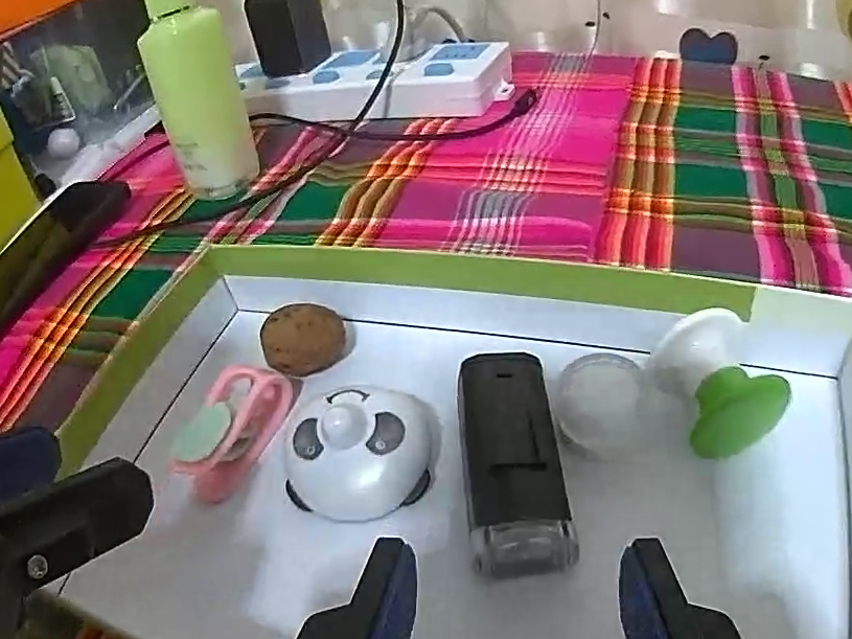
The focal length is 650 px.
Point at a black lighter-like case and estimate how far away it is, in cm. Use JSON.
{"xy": [513, 474], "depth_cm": 16.4}
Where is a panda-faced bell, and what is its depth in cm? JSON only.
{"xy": [359, 465], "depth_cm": 17.6}
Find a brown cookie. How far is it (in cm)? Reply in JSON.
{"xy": [303, 338], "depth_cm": 20.7}
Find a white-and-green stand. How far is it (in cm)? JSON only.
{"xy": [726, 388], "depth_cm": 16.9}
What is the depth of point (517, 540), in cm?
15.6
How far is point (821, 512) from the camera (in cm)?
16.8
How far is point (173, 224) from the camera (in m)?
0.31
